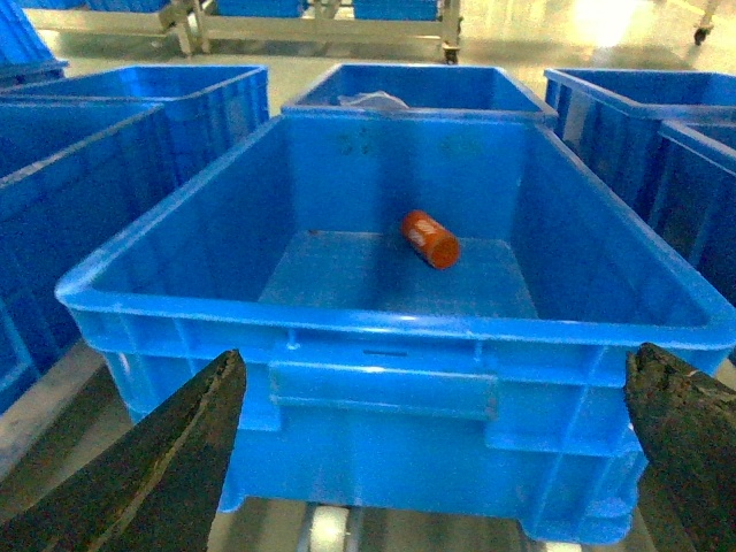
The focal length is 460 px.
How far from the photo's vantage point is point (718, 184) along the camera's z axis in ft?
1.472

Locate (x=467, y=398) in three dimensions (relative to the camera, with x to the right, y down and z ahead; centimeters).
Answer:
(4.1, 4.9, 20.2)

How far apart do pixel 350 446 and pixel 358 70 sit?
87.6 centimetres

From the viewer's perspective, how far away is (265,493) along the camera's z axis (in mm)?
287

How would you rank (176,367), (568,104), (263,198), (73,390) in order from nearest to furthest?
(176,367) < (73,390) < (263,198) < (568,104)

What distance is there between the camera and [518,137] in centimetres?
55.0

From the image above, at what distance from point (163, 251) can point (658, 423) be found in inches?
11.14

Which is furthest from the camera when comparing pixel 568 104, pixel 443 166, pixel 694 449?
pixel 568 104

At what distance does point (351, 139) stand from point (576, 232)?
305 millimetres

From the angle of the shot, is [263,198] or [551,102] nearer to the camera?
[263,198]

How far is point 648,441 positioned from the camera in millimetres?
95

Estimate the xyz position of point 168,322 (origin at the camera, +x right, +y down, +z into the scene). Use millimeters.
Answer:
(-95, 17, 213)

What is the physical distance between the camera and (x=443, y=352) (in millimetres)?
205

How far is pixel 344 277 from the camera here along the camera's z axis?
1.802 ft

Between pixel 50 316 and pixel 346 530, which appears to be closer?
pixel 346 530

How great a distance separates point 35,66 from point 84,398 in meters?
0.905

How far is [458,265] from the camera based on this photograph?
57.1 cm

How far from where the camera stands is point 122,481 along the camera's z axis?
66 millimetres

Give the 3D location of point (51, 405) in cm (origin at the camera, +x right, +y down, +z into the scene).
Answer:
(-24.0, 8.9, 34.1)

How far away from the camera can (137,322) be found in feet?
0.702

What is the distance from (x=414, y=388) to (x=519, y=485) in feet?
0.359

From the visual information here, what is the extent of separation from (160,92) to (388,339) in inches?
41.32

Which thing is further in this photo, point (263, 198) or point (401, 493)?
point (263, 198)
